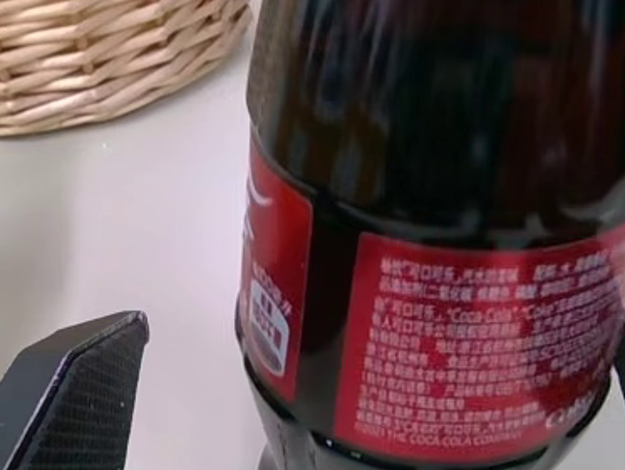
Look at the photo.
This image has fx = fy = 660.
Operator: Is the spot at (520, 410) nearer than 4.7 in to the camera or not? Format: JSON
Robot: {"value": true}
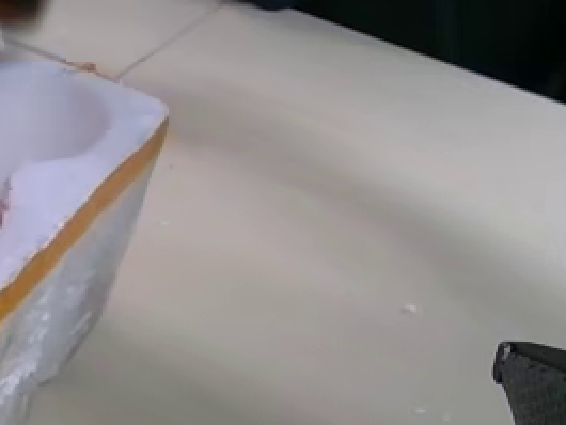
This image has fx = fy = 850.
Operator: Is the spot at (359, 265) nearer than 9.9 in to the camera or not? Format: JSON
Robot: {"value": false}
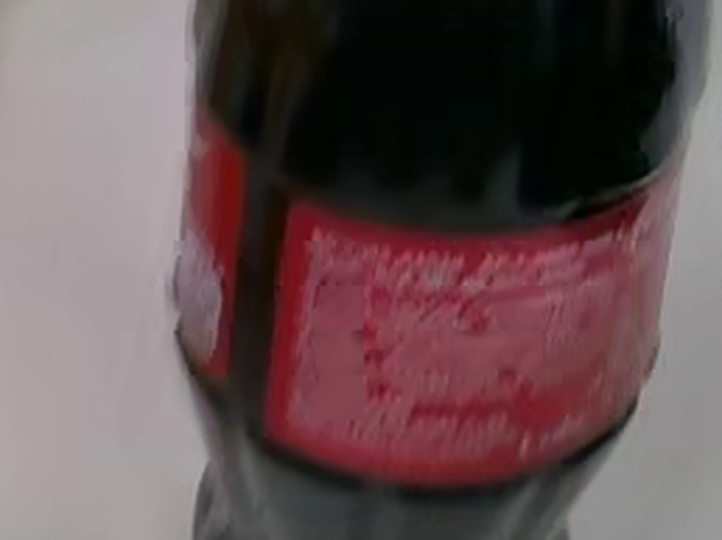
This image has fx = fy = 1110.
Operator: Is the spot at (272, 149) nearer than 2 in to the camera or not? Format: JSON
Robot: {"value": false}
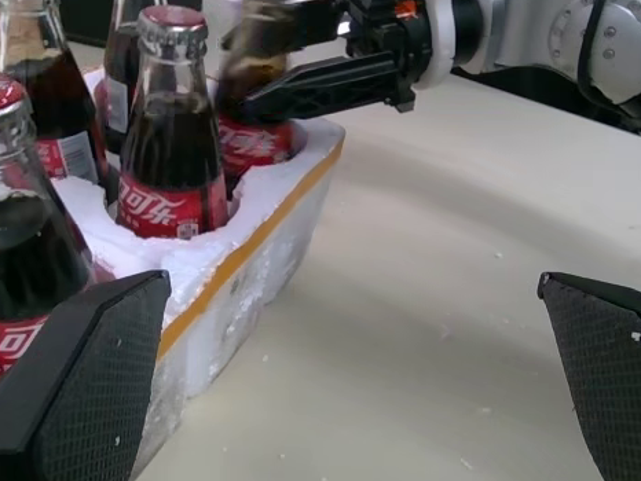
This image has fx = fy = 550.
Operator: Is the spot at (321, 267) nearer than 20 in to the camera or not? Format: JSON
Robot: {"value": true}
